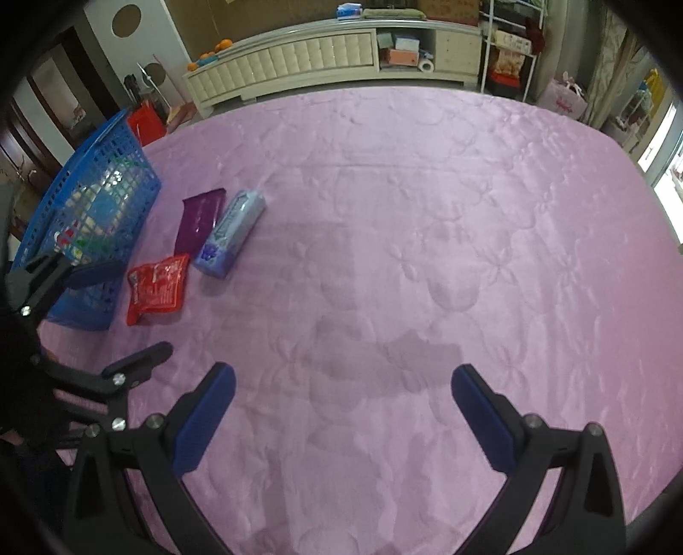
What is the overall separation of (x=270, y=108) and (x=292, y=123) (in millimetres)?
76

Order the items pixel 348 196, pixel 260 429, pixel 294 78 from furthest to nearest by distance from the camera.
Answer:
pixel 294 78, pixel 348 196, pixel 260 429

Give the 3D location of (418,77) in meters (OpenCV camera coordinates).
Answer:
(0.408, -1.152, 1.018)

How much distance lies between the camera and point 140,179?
0.22 m

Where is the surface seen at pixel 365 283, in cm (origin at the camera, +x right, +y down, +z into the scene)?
(1.4, -0.4, 17.1)

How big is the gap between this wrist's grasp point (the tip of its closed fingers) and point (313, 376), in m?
0.03

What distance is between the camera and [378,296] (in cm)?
16.6

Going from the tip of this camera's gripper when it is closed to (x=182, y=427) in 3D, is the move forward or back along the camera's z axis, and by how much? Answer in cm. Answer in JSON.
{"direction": "back", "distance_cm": 7.3}

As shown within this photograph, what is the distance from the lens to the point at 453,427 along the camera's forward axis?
127mm

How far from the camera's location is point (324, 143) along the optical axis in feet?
0.79

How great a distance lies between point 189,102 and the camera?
1.33 m

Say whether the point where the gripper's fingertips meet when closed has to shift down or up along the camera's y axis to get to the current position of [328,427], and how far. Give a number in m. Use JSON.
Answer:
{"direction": "down", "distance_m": 0.043}

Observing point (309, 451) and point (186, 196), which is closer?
point (309, 451)

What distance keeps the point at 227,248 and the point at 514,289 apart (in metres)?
0.21

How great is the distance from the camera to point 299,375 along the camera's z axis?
15.2 cm

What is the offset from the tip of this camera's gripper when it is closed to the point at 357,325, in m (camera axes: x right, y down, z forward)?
(0.008, -0.015, 0.031)

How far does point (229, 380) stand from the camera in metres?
0.09

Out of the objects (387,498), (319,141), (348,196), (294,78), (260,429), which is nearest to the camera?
(387,498)

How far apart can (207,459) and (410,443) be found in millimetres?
136

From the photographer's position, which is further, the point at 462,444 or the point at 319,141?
the point at 319,141

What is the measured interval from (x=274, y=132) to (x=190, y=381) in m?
0.28

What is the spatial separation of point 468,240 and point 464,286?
1.51 inches

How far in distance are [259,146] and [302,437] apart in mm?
290

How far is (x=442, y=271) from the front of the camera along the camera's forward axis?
166 mm

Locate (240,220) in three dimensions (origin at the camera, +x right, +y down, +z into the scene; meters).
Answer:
(-0.081, -0.055, 0.190)

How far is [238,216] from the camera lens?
190mm

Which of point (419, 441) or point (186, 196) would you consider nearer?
point (419, 441)
